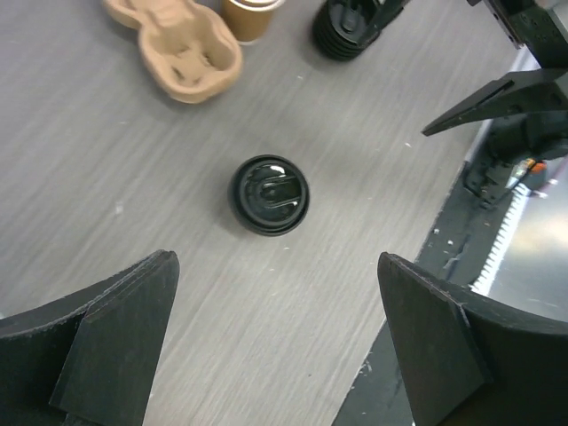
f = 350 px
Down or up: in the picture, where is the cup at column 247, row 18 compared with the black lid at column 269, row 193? up
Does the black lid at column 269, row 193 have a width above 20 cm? no
